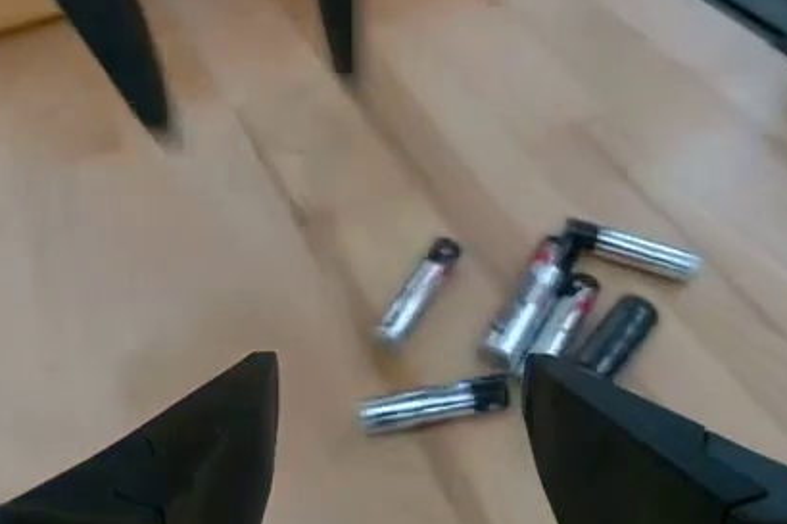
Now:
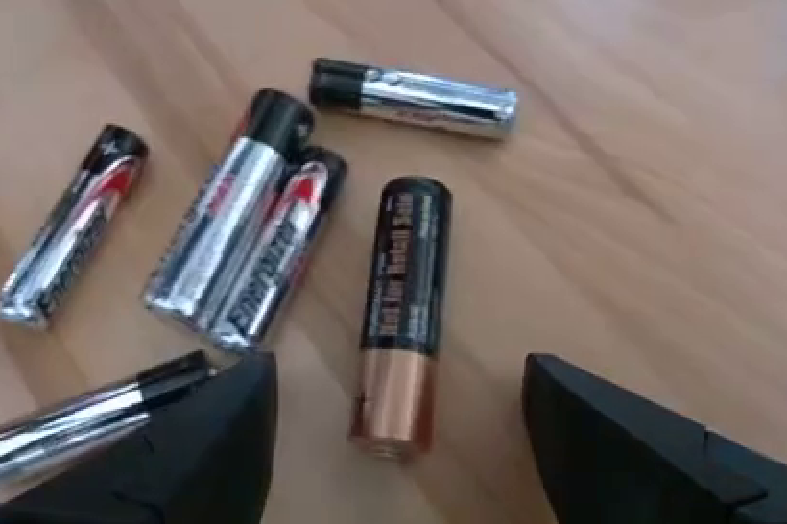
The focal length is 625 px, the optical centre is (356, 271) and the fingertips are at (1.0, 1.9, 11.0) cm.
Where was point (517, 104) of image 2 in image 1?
[700, 264]
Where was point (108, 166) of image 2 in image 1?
[442, 260]
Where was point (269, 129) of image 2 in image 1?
[556, 256]
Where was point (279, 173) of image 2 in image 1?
[561, 282]
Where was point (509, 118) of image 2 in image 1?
[694, 271]
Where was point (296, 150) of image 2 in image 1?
[569, 271]
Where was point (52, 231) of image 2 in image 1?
[409, 291]
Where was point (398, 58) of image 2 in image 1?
[616, 225]
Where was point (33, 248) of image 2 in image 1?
[400, 298]
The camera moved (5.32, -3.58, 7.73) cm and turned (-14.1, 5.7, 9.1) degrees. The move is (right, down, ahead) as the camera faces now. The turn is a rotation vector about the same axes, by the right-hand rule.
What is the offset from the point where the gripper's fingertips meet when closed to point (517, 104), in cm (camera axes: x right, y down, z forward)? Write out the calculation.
Match in image 1: (700, 264)
Lens distortion: small
Without the rotation = (700, 264) rotated by (14.1, -5.7, -9.1) degrees = (618, 61)
Shift in x = 618 - 517 = 101 px
Pixels from centre = 618 - 356 = 262 px
Depth = (focal length × move right - pixels from centre × move ahead) / shift = (625 × 5.32 - 262 × 7.73) / 101 = (3325 - 2025.26) / 101 = 1299.74 / 101 = 12.9 cm
Right of the camera = (x - centre x) × depth / focal length = (517 - 356) × 12.9 / 625 = 3.3 cm
Down from the camera = (y - centre y) × depth / focal length = (104 - 271) × 12.9 / 625 = -3.4 cm
From the fingertips = (right, down, depth) - fingertips = (3.3, -3.4, 12.9) - (1.0, 1.9, 11.0) = (2.3, -5.3, 1.9) cm
Would closing now pinch that exact spot? no
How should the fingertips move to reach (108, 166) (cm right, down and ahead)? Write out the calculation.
Match in image 1: (442, 260)
Lens distortion: small
Without the rotation = (442, 260) rotated by (14.1, -5.7, -9.1) degrees = (366, 94)
Shift in x = 366 - 108 = 258 px
Pixels from centre = 366 - 356 = 10 px
Depth = (focal length × move right - pixels from centre × move ahead) / shift = (625 × 5.32 - 10 × 7.73) / 258 = (3325 - 77.3) / 258 = 3247.7 / 258 = 12.6 cm
Right of the camera = (x - centre x) × depth / focal length = (108 - 356) × 12.6 / 625 = -5.0 cm
Down from the camera = (y - centre y) × depth / focal length = (166 - 271) × 12.6 / 625 = -2.1 cm
From the fingertips = (right, down, depth) - fingertips = (-5.0, -2.1, 12.6) - (1.0, 1.9, 11.0) = (-6.0, -4.0, 1.6) cm
Would closing now pinch that exact spot? no
